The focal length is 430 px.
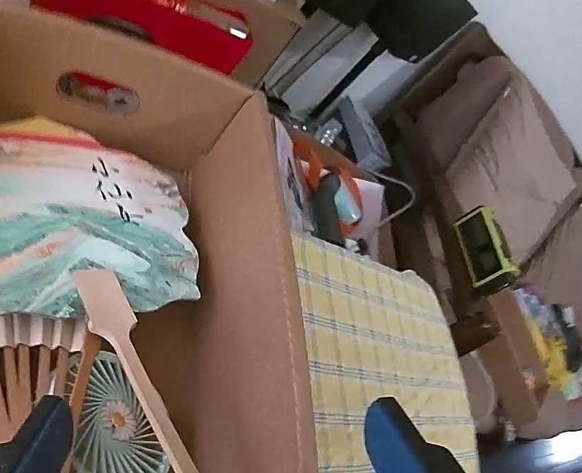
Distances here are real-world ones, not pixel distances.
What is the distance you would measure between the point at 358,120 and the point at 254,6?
58.5 cm

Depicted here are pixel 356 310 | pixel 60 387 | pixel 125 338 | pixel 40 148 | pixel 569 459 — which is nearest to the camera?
pixel 60 387

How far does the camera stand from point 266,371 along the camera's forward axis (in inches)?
8.30

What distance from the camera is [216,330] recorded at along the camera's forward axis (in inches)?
10.32

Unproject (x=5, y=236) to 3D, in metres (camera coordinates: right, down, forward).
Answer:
(-0.154, -0.004, 0.198)

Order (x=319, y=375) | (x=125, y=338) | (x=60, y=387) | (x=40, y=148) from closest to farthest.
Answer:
1. (x=60, y=387)
2. (x=125, y=338)
3. (x=40, y=148)
4. (x=319, y=375)

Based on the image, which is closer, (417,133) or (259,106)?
(259,106)

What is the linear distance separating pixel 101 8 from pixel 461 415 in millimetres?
656

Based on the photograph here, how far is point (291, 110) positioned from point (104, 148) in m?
0.930

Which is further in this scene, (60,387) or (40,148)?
(40,148)

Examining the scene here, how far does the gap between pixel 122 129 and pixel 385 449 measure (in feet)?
1.038

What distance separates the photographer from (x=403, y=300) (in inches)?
20.33

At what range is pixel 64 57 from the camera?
262mm

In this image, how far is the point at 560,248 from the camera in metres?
1.382

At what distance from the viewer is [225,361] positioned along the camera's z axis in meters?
0.245

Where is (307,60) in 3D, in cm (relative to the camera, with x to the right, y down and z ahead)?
(5.5, -45.8, 106.5)

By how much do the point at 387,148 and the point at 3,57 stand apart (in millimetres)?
993

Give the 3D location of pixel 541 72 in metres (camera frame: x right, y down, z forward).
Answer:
(0.810, -0.533, 1.140)

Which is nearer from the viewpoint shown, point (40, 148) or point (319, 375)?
point (40, 148)

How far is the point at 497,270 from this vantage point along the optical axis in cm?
72.4

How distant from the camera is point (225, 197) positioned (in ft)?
1.007

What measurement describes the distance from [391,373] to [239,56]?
43.0cm

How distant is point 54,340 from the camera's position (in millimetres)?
184
